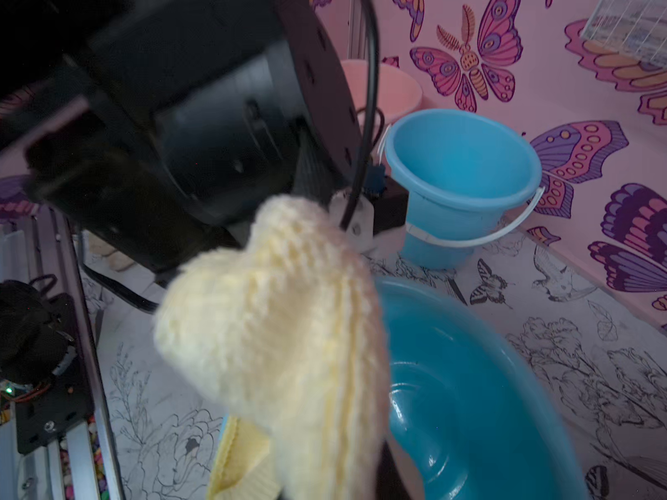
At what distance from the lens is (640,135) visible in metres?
0.385

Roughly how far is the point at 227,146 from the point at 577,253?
2.140 feet

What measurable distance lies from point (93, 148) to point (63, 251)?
57.7cm

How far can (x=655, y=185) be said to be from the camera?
0.393 metres

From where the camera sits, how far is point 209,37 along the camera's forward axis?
80 millimetres

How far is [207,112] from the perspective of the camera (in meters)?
0.091

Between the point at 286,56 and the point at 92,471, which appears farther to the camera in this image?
the point at 92,471

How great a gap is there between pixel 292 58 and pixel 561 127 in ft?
1.843

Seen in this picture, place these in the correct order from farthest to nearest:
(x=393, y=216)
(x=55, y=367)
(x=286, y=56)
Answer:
(x=55, y=367) > (x=393, y=216) > (x=286, y=56)

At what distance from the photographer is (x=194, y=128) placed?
0.094m

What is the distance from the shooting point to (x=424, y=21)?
0.567 meters

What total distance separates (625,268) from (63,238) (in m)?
0.999

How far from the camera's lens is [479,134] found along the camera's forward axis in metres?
0.451

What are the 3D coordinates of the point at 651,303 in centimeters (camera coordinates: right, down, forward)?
(53.4, 8.4, 45.5)

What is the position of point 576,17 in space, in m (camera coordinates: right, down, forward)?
(0.348, -0.311, 0.386)

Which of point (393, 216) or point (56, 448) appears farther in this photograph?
point (56, 448)

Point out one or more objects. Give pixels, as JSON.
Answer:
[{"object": "cloth", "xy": [278, 338]}]

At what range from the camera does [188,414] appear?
0.369 meters
